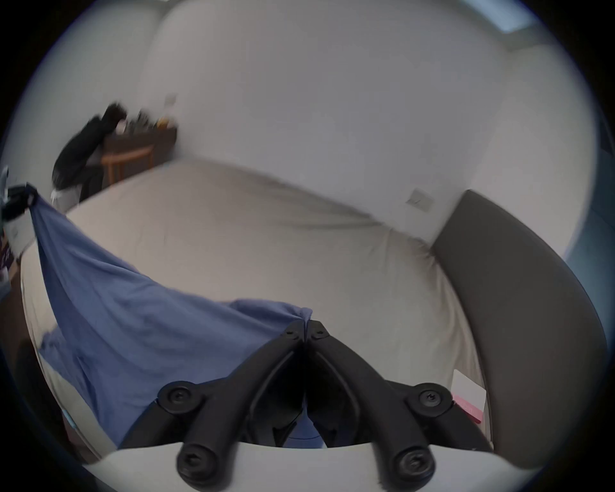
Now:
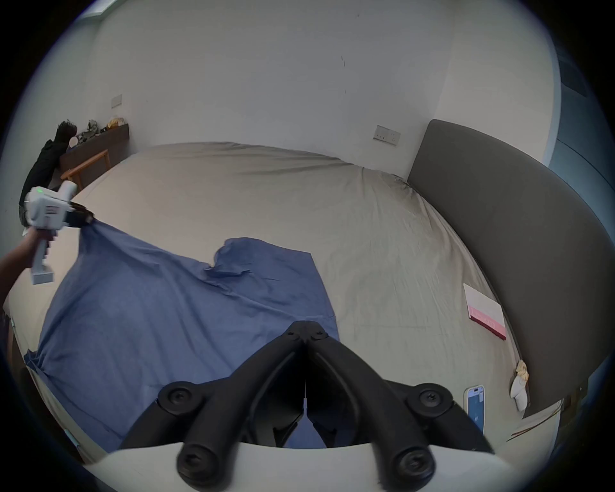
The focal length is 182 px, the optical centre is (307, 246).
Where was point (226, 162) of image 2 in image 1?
[263, 203]
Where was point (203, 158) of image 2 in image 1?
[242, 190]
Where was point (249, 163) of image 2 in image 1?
[284, 209]
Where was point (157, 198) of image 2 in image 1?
[193, 228]
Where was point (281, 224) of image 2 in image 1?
[302, 289]
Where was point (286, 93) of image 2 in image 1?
[332, 142]
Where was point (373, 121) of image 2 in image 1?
[410, 184]
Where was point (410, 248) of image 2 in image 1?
[413, 329]
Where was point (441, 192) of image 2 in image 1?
[460, 268]
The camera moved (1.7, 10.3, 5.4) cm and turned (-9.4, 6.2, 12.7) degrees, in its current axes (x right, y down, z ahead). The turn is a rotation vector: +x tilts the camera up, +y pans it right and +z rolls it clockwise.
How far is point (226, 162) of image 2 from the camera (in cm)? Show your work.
Match in image 1: (263, 203)
Lens distortion: too large to triangulate
Depth by eye ≈ 73.7 cm
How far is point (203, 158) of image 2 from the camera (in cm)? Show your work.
Match in image 1: (242, 190)
Lens distortion: too large to triangulate
Depth by eye ≈ 75.9 cm
